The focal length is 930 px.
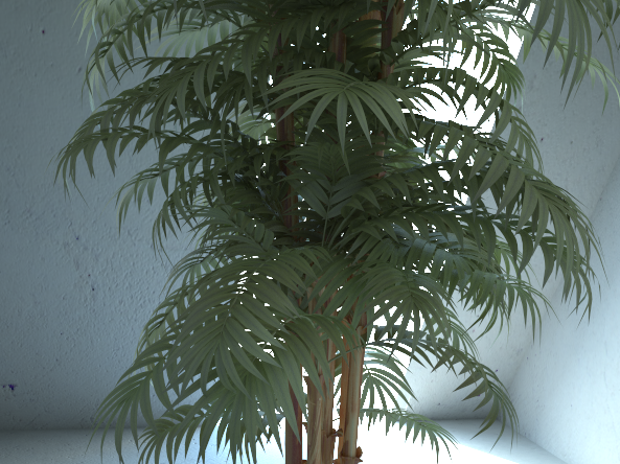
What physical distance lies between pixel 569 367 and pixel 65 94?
5.97ft

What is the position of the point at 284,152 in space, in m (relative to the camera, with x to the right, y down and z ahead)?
(-0.04, -0.12, 1.37)

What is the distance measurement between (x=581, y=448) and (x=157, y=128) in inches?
83.3

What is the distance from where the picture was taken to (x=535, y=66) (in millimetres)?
2551

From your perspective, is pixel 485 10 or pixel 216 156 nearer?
pixel 485 10

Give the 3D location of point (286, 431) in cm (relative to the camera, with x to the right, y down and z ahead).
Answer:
(-4, 32, 149)

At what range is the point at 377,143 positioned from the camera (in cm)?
143

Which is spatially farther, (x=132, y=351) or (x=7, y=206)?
(x=132, y=351)

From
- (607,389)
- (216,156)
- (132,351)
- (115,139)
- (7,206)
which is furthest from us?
(132,351)

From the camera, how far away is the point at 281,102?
1335 millimetres

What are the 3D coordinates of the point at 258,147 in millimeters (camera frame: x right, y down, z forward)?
(-79, -129, 1428)

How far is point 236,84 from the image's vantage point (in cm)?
135

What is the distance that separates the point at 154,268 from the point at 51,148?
52cm

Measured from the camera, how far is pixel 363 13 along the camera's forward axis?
4.59 feet

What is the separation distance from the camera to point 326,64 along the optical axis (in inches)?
57.3

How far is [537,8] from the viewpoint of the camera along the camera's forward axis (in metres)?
2.43

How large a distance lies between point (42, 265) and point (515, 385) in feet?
5.83

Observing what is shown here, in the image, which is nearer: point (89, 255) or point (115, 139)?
point (115, 139)

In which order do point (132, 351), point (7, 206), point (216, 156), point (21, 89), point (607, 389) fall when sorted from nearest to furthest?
1. point (216, 156)
2. point (21, 89)
3. point (7, 206)
4. point (607, 389)
5. point (132, 351)

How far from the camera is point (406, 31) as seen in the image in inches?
53.1

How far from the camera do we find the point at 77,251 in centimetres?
272

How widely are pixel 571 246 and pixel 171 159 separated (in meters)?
0.72

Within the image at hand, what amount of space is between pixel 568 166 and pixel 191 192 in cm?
166
